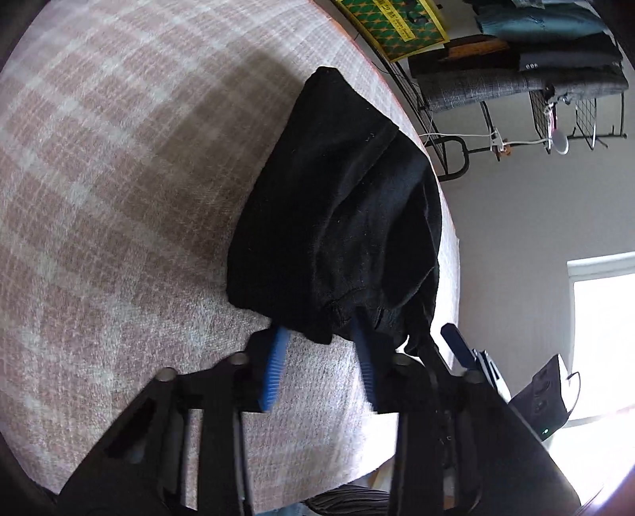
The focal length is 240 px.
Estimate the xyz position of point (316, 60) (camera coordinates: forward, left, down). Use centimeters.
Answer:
(22.5, 0.0, -22.7)

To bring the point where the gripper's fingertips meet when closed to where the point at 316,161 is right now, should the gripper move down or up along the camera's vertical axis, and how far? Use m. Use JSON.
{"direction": "up", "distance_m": 0.096}

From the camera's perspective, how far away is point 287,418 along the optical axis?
0.16 meters

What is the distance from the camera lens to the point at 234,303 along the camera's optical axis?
0.15m

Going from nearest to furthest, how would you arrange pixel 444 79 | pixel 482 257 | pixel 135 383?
pixel 135 383 < pixel 444 79 < pixel 482 257

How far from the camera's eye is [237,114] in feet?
0.51

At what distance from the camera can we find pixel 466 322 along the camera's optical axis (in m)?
1.06

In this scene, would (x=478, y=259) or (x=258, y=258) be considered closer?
(x=258, y=258)

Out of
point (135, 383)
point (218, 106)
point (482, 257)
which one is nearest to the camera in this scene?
point (135, 383)

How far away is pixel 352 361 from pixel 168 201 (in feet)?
0.68

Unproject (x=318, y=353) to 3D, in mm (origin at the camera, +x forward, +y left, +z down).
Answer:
(188, -2, 82)

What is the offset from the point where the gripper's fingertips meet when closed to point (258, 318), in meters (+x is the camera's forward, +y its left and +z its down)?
(0.028, 0.039, 0.010)

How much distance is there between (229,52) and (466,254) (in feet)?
4.65

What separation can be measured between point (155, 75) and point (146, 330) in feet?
0.55

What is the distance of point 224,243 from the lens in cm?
14.9

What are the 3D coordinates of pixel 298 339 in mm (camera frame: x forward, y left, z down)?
(175, 14, 65)

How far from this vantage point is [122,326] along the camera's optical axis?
9.7cm

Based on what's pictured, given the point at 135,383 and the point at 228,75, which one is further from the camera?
the point at 228,75

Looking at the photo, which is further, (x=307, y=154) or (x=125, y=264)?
(x=307, y=154)

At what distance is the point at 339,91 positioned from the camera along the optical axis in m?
0.17

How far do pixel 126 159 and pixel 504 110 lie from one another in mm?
1530

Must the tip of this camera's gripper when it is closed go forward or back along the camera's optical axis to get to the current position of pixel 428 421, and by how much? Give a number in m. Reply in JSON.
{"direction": "back", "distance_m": 0.075}

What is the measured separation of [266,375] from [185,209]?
0.350 feet

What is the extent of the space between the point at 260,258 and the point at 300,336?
71 mm

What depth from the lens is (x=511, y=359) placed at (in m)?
0.81

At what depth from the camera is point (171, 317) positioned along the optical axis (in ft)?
0.39

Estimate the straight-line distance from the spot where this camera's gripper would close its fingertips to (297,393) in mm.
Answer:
87
